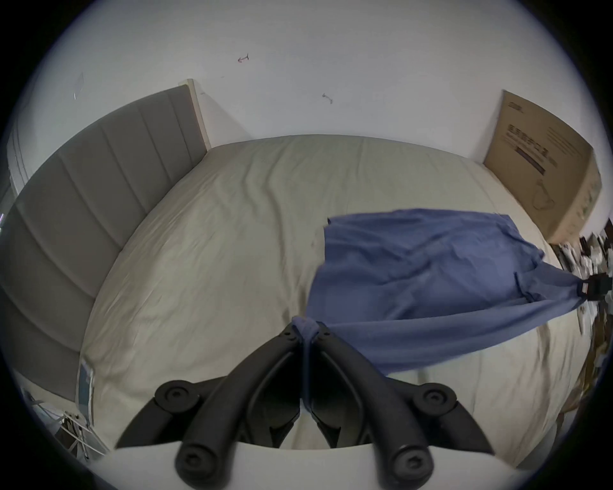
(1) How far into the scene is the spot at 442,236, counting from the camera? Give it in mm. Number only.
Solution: 272
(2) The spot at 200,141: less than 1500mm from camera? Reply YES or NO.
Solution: YES
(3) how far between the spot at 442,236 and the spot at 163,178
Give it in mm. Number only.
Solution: 799
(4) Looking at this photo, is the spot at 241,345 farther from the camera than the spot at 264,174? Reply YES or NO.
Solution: NO
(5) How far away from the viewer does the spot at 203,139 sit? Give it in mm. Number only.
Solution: 671
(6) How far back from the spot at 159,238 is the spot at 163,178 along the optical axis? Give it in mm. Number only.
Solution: 137
